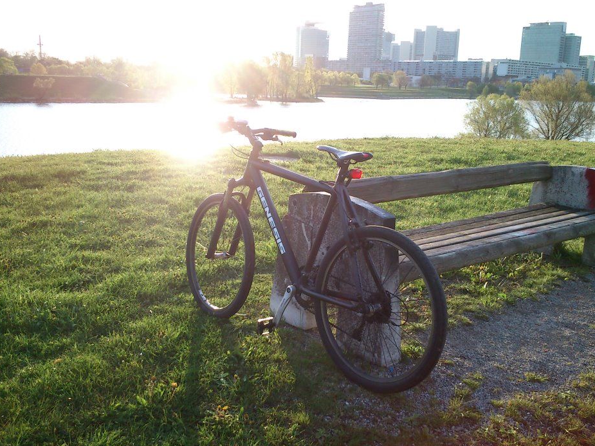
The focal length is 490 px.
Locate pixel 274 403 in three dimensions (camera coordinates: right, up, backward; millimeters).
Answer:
(-124, -974, -2646)

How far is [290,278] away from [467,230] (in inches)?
75.1

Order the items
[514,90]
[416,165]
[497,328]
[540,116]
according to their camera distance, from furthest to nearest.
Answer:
[514,90], [540,116], [416,165], [497,328]

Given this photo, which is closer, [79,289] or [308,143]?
[79,289]

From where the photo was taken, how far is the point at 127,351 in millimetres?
3057

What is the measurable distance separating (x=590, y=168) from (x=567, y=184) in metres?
0.27

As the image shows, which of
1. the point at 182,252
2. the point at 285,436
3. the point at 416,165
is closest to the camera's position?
the point at 285,436

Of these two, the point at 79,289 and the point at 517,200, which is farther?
the point at 517,200

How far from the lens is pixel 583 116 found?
42.6 meters

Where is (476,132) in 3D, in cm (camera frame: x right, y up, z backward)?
(1674, 843, -4592)

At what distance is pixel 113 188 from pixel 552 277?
584cm

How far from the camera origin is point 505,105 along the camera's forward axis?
151 ft

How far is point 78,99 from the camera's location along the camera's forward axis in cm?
3721

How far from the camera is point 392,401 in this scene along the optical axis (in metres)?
2.70

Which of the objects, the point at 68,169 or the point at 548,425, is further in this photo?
the point at 68,169

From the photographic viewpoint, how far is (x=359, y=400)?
269cm

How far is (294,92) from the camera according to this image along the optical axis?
1982 inches

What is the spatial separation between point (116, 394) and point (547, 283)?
379 centimetres

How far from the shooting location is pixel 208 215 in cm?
413

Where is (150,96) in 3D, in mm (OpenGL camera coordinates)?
(-12728, 10970, -42915)

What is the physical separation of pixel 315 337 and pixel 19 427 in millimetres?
1792

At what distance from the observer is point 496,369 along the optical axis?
10.1 ft

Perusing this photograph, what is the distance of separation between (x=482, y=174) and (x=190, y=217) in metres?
3.35
